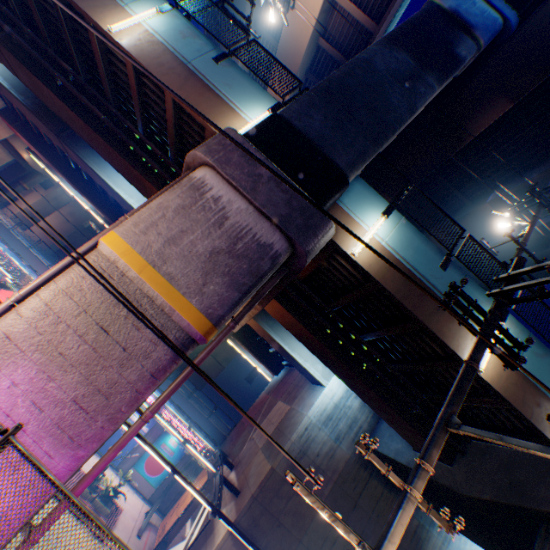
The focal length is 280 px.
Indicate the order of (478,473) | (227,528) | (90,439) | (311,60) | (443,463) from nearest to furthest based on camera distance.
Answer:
(90,439) < (478,473) < (443,463) < (227,528) < (311,60)

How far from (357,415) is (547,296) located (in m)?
13.5

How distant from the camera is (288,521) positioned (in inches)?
530

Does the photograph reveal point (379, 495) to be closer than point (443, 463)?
No

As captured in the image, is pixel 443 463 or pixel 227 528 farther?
pixel 227 528

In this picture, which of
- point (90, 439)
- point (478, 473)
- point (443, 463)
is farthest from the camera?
point (443, 463)

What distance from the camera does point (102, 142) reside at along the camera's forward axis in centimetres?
1136

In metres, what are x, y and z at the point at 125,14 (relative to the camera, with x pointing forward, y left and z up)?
(8.80, 4.77, 8.34)

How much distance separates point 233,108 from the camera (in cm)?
875

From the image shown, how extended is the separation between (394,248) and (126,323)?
302 inches

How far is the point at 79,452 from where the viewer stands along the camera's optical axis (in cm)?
491

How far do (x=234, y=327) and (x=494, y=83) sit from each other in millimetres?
18848

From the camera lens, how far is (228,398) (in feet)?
11.5

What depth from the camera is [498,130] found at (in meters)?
17.1

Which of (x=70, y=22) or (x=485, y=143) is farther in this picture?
(x=485, y=143)

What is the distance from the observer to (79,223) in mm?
46344

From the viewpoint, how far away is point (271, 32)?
20953 mm

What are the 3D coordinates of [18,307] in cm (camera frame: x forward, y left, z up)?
(535, 499, -63)

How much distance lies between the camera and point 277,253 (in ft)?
22.6

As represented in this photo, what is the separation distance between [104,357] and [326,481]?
46.6ft

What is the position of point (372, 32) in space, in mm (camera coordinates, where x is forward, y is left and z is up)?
(16828, -5969, 14856)

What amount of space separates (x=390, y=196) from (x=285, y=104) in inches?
185

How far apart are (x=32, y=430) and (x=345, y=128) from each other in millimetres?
10537
